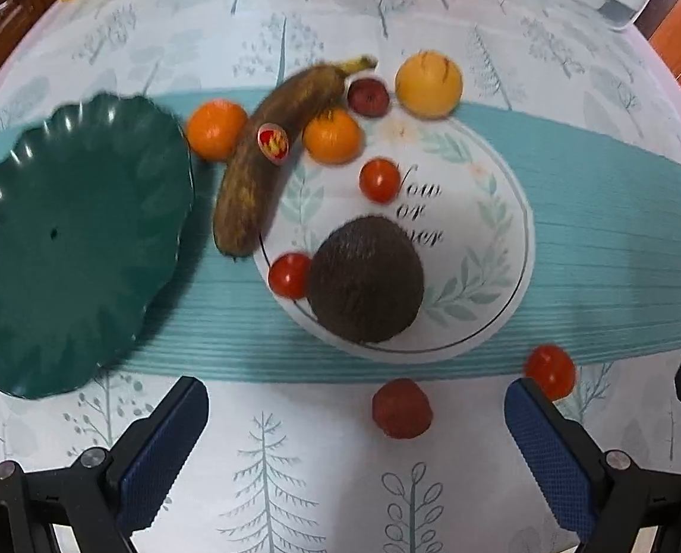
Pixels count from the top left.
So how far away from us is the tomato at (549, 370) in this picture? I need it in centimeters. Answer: 18.8 cm
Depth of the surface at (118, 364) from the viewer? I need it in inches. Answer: 7.7 in
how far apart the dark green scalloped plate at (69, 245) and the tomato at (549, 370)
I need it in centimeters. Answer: 33.0 cm
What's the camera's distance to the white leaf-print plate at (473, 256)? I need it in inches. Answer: 9.3 in
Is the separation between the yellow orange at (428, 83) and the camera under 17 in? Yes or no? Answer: yes
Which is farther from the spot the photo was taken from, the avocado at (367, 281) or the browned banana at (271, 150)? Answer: the browned banana
